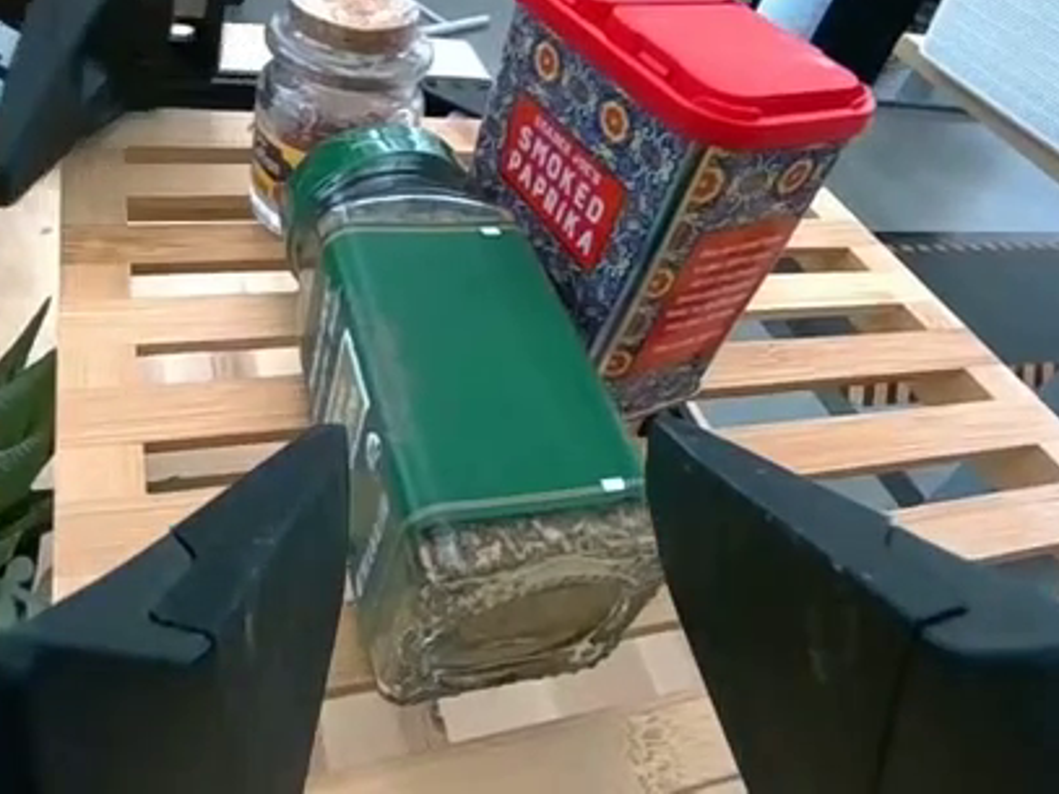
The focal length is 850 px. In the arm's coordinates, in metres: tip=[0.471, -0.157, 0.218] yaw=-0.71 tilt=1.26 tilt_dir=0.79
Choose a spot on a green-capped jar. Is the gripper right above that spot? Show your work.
Green-capped jar: at (459, 443)
Going straight down, the gripper lands at: (481, 502)
Gap right in the image ≈ -0.003 m
Gap up in the image ≈ 0.009 m
Image right, in the arm's axes = (cos(yaw), sin(yaw)) = (cos(-0.71), sin(-0.71)) = (0.758, -0.652)
Image up, in the arm's axes = (-sin(yaw), cos(yaw)) = (0.652, 0.758)
Move = gap right · image right + gap up · image up = -0.003 · (0.758, -0.652) + 0.009 · (0.652, 0.758) = (0.004, 0.009) m
New position = tip + move = (0.471, -0.157) + (0.004, 0.009) = (0.475, -0.148) m
Length of the move = √(0.004² + 0.009²) = 0.010 m
Lined up (within 0.02 m)? 0.010 < 0.02, so yes
